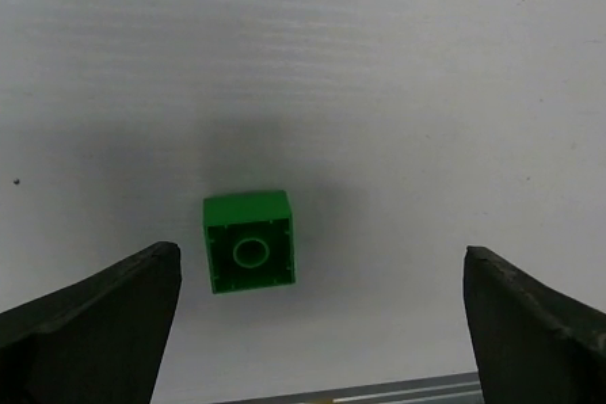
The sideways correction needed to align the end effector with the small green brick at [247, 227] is 2.9 centimeters to the left.
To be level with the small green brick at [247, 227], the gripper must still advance 3.4 centimeters.
